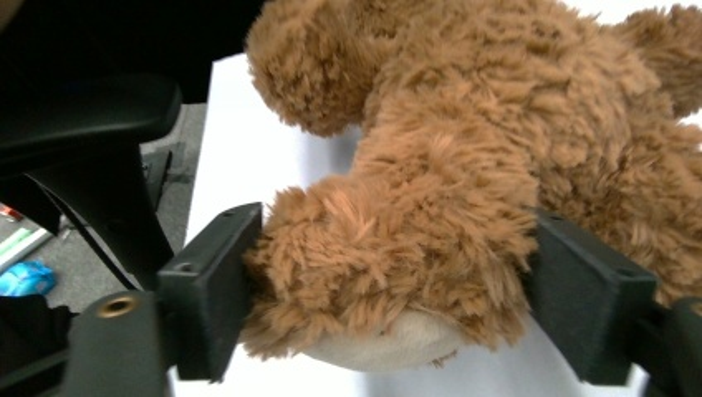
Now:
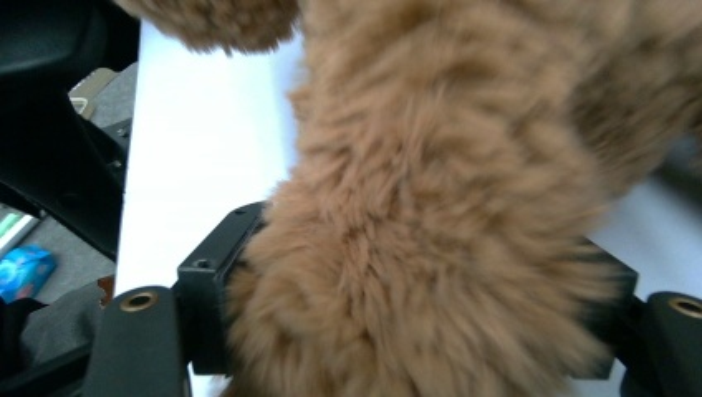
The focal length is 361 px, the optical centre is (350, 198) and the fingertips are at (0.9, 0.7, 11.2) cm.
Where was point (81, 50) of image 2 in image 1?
[167, 115]
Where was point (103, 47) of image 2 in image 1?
[181, 98]
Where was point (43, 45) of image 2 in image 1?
[142, 112]
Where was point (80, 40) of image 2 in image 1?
[167, 106]
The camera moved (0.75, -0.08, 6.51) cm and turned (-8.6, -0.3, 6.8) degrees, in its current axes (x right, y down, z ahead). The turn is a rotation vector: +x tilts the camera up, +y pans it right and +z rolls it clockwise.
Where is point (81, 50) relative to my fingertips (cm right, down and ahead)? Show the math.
In image 1: (167, 115)
Lens distortion: small
Corrected for the turn = (167, 115) rotated by (8.6, 0.3, -6.8) degrees = (149, 80)
Shift in x = 149 - 81 = 68 px
Pixels from centre = 149 - 350 = -201 px
Depth = (focal length × move right - pixels from centre × move ahead) / shift = (361 × 0.75 - (-201) × 6.51) / 68 = (270.75 - (-1308.51)) / 68 = 1579.26 / 68 = 23.2 cm
Right of the camera ≈ -17.5 cm
Down from the camera ≈ -9.6 cm
Offset = (right, down, depth) - fingertips = (-17.5, -9.6, 23.2) - (0.9, 0.7, 11.2) = (-18.4, -10.3, 12.0) cm
If I closed now, would that point be between the fingertips? no
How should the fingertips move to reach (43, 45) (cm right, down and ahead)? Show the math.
In image 1: (142, 112)
Lens distortion: small
Corrected for the turn = (142, 112) rotated by (8.6, 0.3, -6.8) degrees = (123, 79)
Shift in x = 123 - 43 = 80 px
Pixels from centre = 123 - 350 = -227 px
Depth = (focal length × move right - pixels from centre × move ahead) / shift = (361 × 0.75 - (-227) × 6.51) / 80 = (270.75 - (-1477.77)) / 80 = 1748.52 / 80 = 21.9 cm
Right of the camera ≈ -18.8 cm
Down from the camera ≈ -9.4 cm
Offset = (right, down, depth) - fingertips = (-18.8, -9.4, 21.9) - (0.9, 0.7, 11.2) = (-19.7, -10.1, 10.7) cm
If I closed now, would that point be between the fingertips? no
